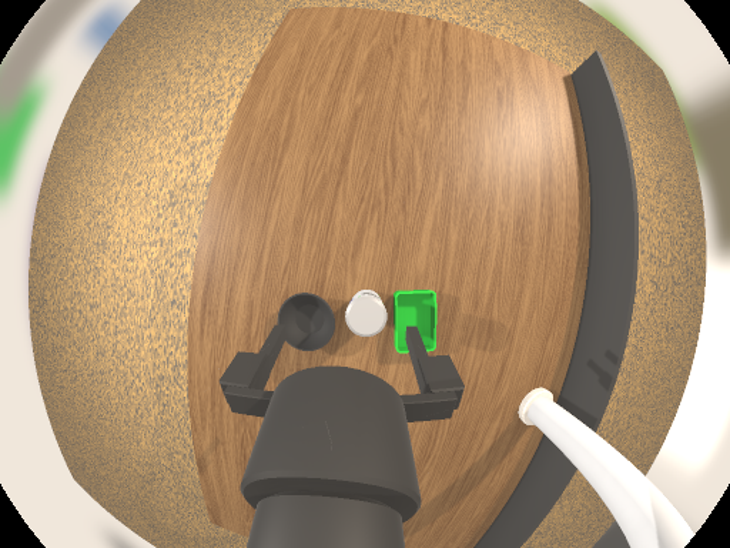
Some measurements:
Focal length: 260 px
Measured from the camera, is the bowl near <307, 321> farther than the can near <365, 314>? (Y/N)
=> Y
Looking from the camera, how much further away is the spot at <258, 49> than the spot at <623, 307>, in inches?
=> 38.0
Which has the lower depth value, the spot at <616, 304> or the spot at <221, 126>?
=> spot at <616, 304>
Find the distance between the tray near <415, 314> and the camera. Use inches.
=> 17.9
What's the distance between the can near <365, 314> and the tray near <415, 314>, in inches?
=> 6.3
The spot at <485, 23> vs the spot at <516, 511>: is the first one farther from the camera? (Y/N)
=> Y
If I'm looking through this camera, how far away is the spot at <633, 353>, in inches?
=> 50.6
